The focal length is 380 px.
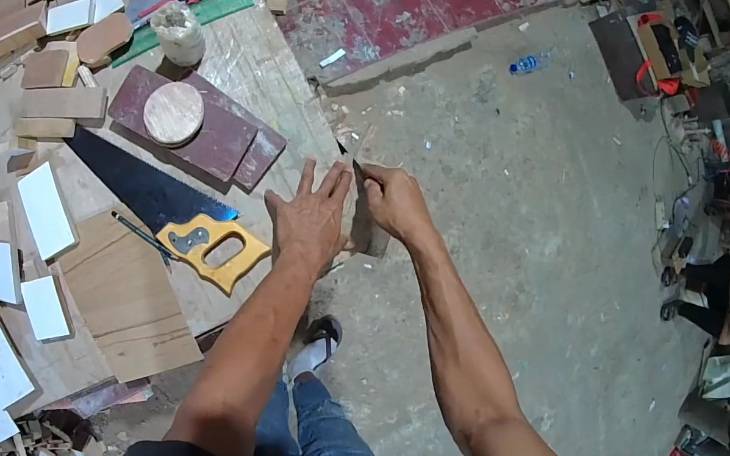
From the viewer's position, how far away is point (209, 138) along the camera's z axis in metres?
0.486

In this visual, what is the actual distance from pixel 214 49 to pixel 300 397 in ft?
3.031

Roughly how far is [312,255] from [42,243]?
44.8 cm

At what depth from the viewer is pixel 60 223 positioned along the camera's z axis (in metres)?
0.441

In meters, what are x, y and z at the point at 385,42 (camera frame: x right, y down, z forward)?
(0.083, -0.635, 1.177)

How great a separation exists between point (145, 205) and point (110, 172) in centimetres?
8.4

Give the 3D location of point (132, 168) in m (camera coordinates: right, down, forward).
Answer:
(-0.355, -0.092, 0.494)

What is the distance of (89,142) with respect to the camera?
46.8 centimetres

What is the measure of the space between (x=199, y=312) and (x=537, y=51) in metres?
1.703

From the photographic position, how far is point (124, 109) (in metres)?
0.450

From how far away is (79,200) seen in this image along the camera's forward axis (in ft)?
1.529

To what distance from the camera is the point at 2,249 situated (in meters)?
0.393

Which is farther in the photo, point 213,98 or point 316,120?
point 316,120

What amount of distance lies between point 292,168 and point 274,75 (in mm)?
153

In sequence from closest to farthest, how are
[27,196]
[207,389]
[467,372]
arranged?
[207,389]
[467,372]
[27,196]

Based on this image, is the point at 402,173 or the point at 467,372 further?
the point at 402,173

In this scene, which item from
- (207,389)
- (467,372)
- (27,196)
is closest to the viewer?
(207,389)

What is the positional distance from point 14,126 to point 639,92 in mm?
2399

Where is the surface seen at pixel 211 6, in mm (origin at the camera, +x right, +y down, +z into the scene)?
(-242, -369, 502)

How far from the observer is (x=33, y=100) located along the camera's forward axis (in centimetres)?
41.6

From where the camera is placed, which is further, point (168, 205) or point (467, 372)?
point (168, 205)

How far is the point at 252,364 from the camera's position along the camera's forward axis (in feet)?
0.970

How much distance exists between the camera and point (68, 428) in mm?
1038
